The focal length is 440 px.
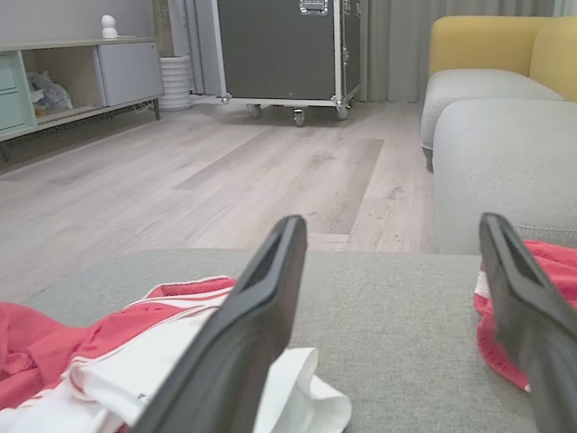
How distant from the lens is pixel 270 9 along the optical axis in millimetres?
2495

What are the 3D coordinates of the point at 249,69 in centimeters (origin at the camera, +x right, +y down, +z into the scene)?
(-22.3, -86.2, 266.5)

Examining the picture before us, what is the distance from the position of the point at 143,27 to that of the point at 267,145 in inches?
66.31

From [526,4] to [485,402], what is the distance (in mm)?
3727

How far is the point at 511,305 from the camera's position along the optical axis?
69 millimetres

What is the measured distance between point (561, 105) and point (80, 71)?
7.665ft

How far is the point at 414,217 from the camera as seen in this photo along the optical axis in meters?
1.404

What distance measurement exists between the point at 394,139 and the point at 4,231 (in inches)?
67.27

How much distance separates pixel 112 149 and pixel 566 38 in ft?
7.404

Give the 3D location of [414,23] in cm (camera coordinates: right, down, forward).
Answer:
(97.6, -153.6, 332.1)

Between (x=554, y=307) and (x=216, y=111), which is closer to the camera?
(x=554, y=307)

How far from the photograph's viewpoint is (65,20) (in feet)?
8.867

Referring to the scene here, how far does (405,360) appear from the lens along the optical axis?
0.282m

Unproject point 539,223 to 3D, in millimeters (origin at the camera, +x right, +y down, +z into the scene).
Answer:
(341, 12, 554)

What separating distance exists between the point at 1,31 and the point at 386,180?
6.526ft

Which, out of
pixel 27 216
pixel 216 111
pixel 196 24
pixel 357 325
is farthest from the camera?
pixel 196 24

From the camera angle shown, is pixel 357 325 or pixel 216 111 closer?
pixel 357 325

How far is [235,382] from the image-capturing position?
74 millimetres

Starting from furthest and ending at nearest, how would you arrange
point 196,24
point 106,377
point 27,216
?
point 196,24 → point 27,216 → point 106,377

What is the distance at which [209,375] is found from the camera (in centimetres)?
7.4

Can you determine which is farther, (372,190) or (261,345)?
(372,190)

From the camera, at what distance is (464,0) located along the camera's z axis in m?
3.160

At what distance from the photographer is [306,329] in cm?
32.9
